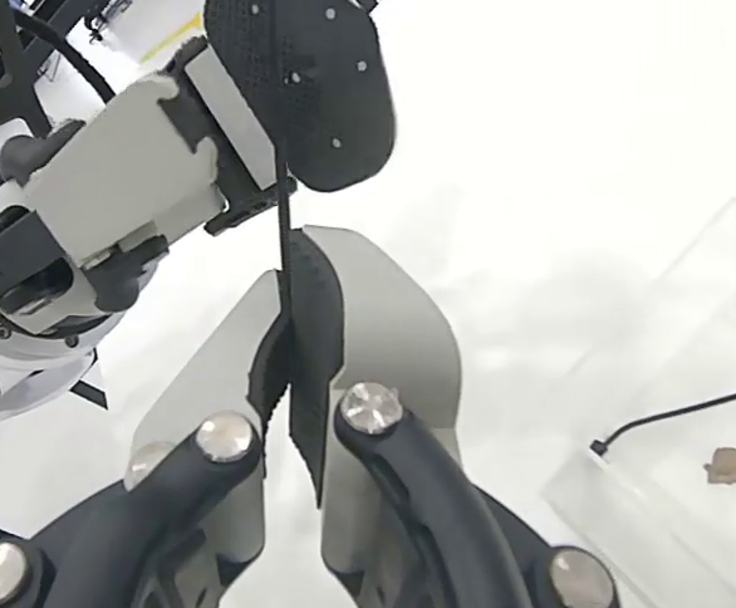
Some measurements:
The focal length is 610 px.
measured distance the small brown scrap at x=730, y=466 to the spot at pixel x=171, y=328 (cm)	34.9
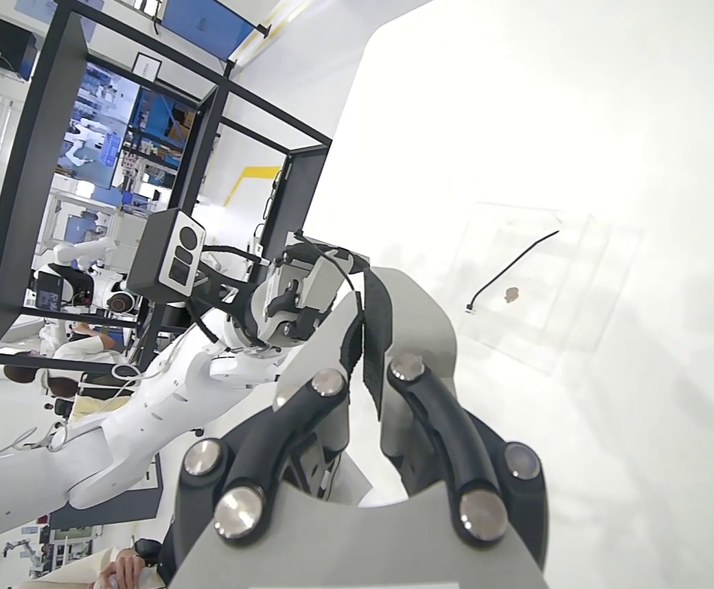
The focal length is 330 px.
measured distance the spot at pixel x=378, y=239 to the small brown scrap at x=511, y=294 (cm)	19.9
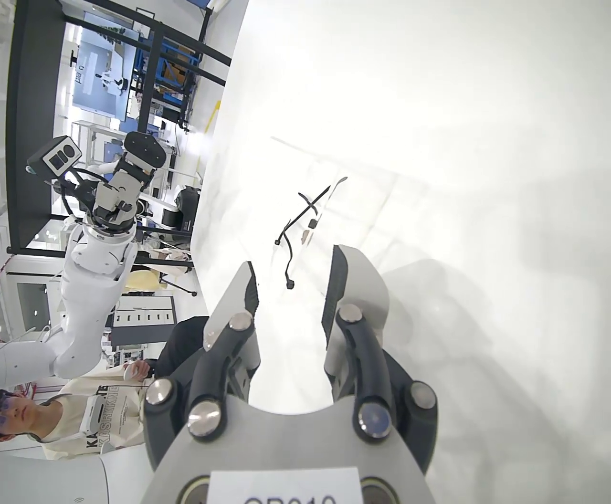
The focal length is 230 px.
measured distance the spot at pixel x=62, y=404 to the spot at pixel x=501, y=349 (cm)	163.6
